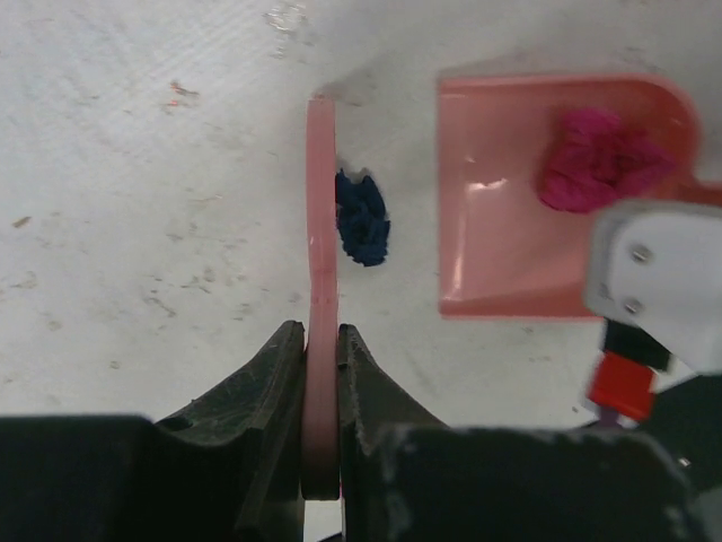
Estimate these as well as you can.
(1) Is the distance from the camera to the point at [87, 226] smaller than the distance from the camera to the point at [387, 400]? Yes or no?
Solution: no
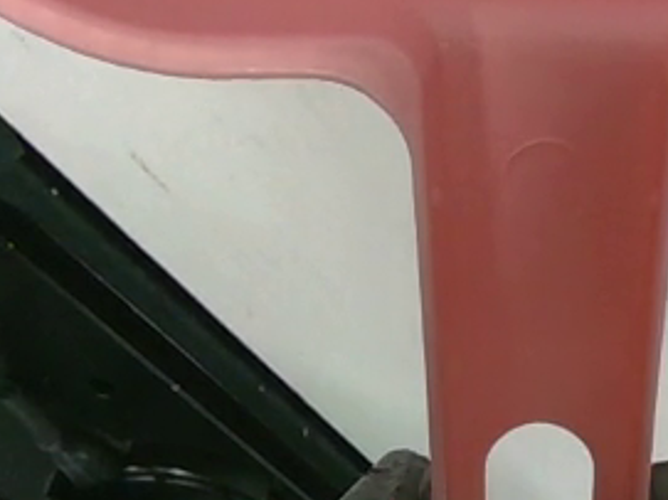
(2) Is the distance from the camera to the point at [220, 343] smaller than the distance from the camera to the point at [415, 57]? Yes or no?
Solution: no
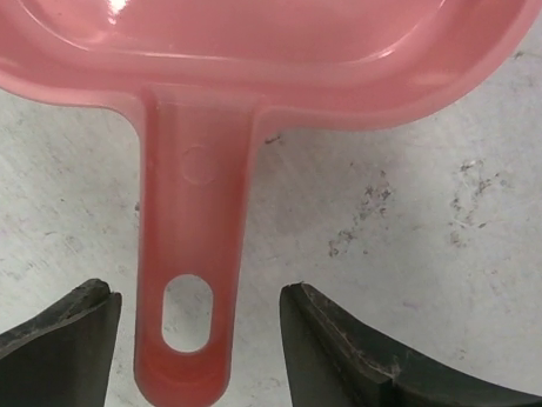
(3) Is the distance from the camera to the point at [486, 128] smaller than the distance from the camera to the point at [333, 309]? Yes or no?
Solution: no
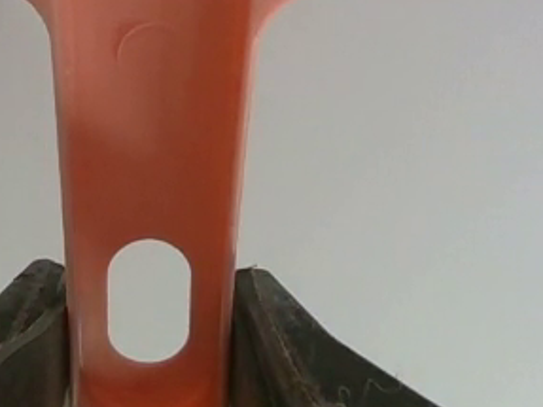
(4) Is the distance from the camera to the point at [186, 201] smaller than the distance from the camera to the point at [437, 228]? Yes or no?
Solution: yes
